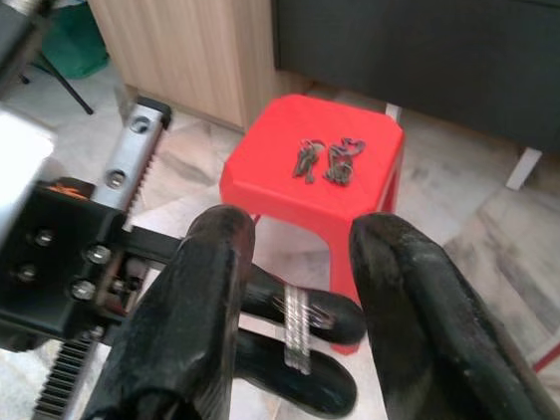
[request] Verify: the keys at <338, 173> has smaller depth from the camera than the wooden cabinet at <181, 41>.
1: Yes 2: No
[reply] 1
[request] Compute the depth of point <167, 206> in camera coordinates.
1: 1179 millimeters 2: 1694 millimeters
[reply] 1
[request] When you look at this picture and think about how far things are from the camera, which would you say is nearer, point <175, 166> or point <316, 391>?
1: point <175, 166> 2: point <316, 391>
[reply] 2
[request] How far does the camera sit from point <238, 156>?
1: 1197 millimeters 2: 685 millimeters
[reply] 2
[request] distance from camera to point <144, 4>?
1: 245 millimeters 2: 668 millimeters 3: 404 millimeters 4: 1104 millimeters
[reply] 4
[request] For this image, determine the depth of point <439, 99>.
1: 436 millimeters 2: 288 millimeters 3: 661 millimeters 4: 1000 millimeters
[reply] 4
